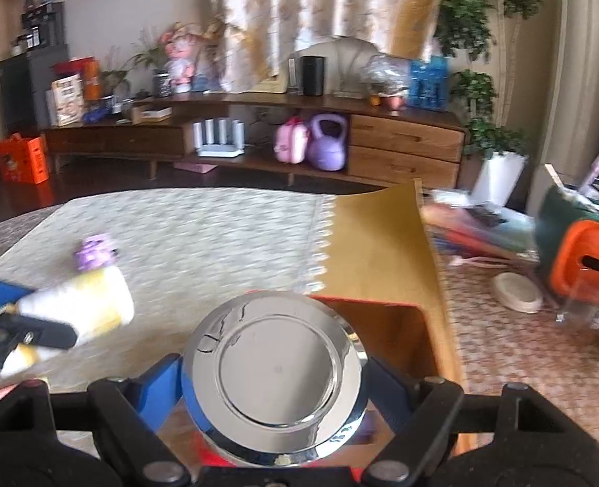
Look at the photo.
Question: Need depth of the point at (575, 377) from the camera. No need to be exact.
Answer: Maybe 35 centimeters.

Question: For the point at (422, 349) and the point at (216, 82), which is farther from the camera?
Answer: That would be the point at (216, 82).

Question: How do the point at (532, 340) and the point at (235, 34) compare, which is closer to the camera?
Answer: The point at (532, 340) sits closer.

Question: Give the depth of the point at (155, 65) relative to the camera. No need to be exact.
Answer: 192 centimeters or so.

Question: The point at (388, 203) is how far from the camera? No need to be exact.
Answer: The camera is 66 centimeters from the point at (388, 203).

